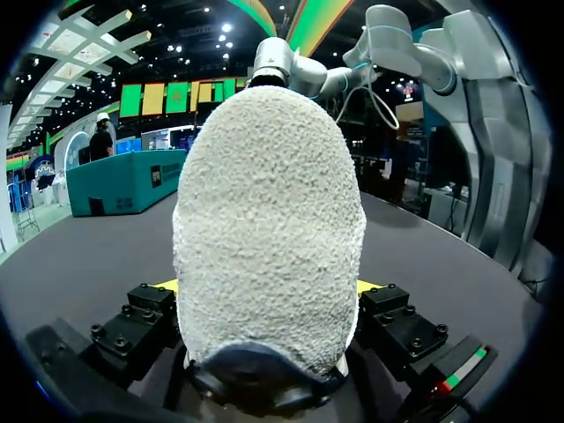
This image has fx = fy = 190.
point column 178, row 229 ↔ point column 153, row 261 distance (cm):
18.2
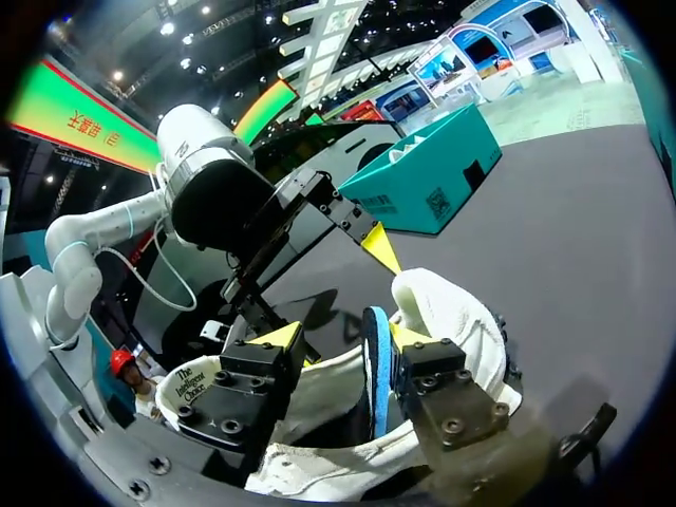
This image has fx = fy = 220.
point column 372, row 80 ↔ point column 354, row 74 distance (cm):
66.9
